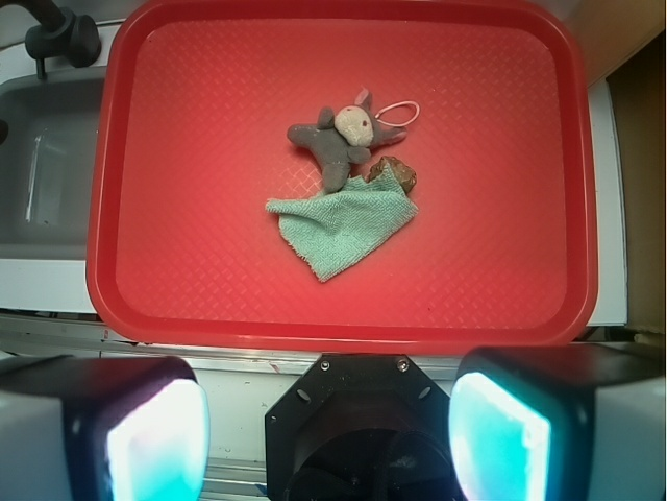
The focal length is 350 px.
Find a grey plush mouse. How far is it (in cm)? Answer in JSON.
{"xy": [336, 142], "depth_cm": 25.7}
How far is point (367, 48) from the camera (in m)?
0.29
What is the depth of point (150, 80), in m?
0.30
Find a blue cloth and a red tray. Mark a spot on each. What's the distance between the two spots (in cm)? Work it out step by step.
Blue cloth: at (350, 223), depth ≈ 26.9 cm
Red tray: at (583, 209), depth ≈ 26.5 cm
Gap across the image ≈ 19.0 cm
Depth gap = 26.9 − 26.5 = 0.4 cm
Straight-line distance = √(gap across the image² + depth gap²) = √(19.0² + 0.4²) = 19.0 cm
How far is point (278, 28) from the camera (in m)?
0.29
